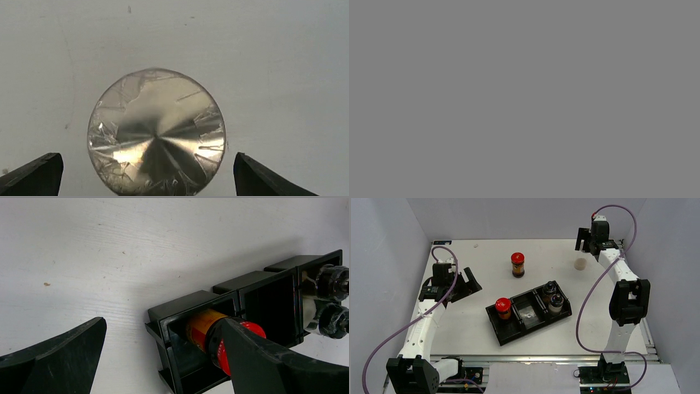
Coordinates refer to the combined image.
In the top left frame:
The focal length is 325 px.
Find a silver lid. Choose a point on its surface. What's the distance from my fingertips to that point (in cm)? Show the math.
Where the fingertips would meet: pixel (146, 160), depth ≈ 14.9 cm
Silver lid: pixel (156, 136), depth ≈ 15.8 cm
Forward = object depth - fingertip depth = 15.8 - 14.9 = 0.9 cm
Right of the fingertips ≈ 0.4 cm
Down from the fingertips ≈ -1.1 cm
Total distance = √(forward² + right² + down²) = √(0.9² + 0.4² + (-1.1)²) = 1.5 cm
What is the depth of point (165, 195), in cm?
16.0
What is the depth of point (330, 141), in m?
0.309
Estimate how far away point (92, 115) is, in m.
0.162
